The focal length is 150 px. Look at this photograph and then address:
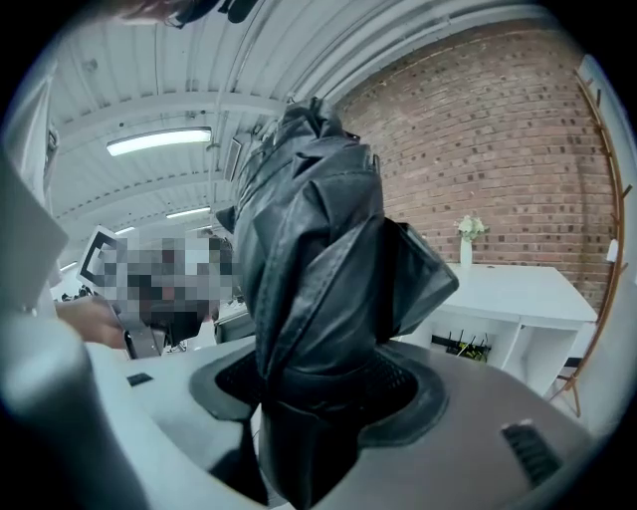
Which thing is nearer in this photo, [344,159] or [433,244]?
[344,159]

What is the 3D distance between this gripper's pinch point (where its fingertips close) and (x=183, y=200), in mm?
4802

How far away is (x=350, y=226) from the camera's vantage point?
6.5 cm

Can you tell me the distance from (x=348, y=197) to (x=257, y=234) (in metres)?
0.046

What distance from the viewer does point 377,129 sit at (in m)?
1.013

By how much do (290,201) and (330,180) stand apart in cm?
2.1

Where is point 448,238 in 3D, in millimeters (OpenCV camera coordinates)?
(936, -147, 872)

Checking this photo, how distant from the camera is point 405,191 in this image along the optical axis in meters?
1.031

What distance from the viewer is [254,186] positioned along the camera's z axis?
0.075 metres

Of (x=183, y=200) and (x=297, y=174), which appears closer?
(x=297, y=174)

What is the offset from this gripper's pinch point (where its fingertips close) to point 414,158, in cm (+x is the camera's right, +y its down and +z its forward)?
(73.5, -80.5, 78.4)

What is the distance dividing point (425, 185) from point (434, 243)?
43.5 cm

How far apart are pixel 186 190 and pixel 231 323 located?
11.388 feet

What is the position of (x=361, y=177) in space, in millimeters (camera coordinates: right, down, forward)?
(22, -40, 67)

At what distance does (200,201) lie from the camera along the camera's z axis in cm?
346.1

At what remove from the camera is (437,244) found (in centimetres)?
94.6

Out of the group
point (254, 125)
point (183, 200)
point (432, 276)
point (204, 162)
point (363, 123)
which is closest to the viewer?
point (432, 276)

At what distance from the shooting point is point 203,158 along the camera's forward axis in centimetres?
197.7

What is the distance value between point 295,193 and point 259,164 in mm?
35

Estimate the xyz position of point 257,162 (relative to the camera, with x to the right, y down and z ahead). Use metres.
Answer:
(-0.035, -0.056, 0.076)

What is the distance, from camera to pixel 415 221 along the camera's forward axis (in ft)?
3.406

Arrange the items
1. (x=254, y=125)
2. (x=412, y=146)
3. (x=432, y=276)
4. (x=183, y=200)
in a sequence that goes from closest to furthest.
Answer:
(x=432, y=276), (x=412, y=146), (x=254, y=125), (x=183, y=200)

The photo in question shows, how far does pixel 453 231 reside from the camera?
833 millimetres

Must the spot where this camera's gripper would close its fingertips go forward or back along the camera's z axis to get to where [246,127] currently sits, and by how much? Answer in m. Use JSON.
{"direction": "forward", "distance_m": 1.534}

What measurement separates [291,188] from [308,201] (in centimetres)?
1.1

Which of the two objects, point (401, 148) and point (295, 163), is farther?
point (401, 148)

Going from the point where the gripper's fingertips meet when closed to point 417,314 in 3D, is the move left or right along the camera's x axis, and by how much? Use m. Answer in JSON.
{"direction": "right", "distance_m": 0.061}
